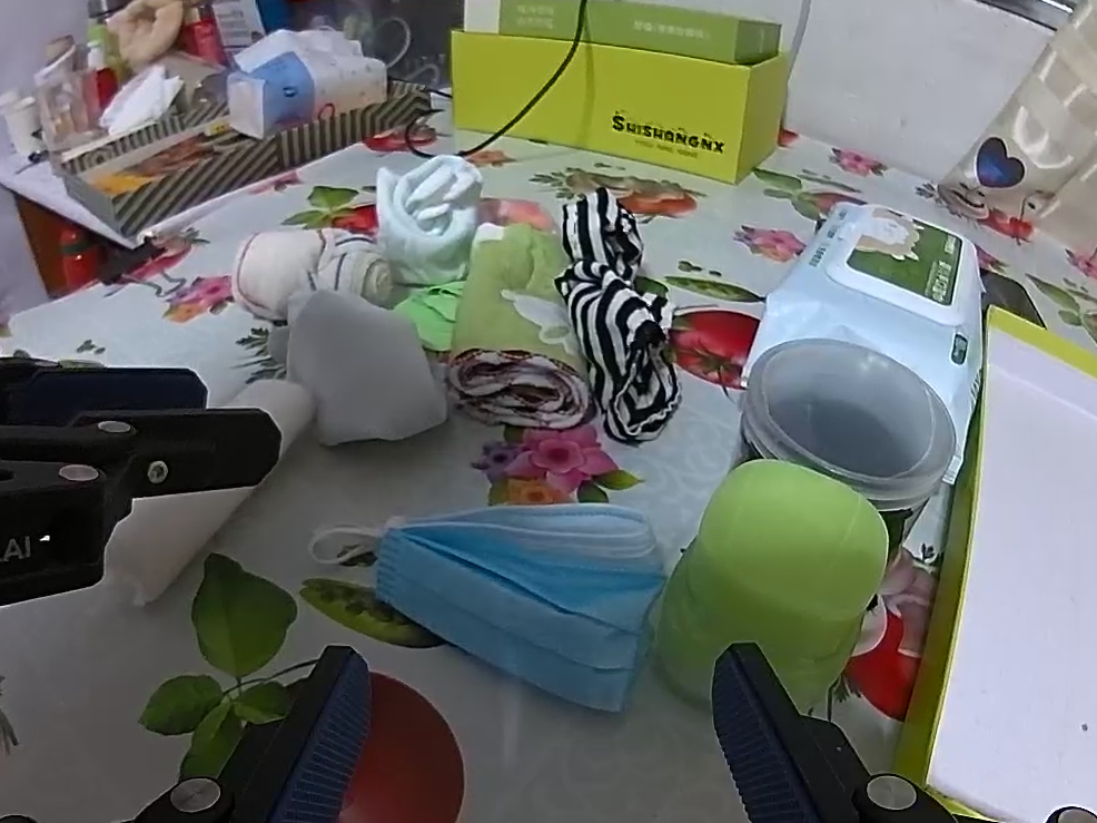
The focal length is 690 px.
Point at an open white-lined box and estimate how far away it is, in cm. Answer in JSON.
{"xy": [1096, 593], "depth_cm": 20.6}
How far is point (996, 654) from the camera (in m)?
0.19
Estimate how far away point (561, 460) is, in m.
0.26
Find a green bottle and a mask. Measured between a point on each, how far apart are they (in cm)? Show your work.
Green bottle: pixel (773, 581), depth ≈ 14.8 cm
Mask: pixel (529, 593), depth ≈ 18.4 cm
Difference in the image plane ≈ 5.6 cm
Depth difference = 18.4 - 14.8 = 3.6 cm
Total distance = √(difference in the image plane² + depth difference²) = √(5.6² + 3.6²) = 6.7 cm
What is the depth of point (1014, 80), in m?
0.41
